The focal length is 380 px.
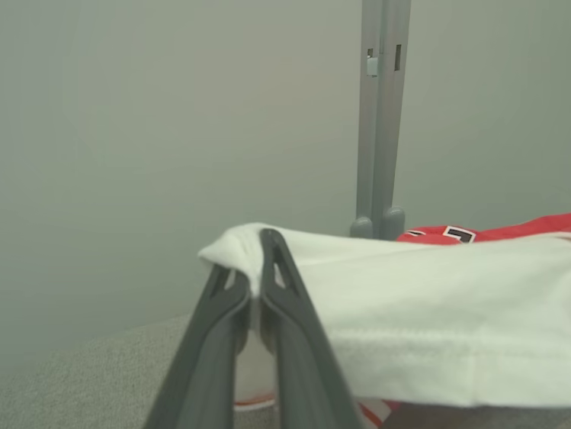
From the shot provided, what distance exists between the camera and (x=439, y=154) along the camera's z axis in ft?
2.113

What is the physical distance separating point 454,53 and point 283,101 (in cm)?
26.7

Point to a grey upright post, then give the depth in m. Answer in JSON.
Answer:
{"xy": [380, 96], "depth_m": 0.558}

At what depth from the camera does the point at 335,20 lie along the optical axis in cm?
48.7

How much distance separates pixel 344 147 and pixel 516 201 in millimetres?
398

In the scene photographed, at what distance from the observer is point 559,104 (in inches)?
26.52

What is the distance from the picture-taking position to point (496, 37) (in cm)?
57.8

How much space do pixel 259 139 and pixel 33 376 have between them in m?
0.390

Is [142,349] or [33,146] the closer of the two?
[142,349]

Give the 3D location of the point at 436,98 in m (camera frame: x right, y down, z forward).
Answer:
(0.227, -0.176, 0.594)

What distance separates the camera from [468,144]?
653 mm

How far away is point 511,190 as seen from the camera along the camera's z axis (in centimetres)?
73.3

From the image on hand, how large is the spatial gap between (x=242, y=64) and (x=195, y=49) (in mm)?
61

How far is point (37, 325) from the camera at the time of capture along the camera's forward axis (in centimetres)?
53.3

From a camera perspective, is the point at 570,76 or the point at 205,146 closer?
the point at 205,146

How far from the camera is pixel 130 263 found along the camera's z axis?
539 millimetres

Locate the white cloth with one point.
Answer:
(479, 325)

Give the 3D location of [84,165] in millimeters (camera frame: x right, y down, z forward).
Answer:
(-261, -64, 457)

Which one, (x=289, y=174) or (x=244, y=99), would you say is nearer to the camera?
(x=244, y=99)
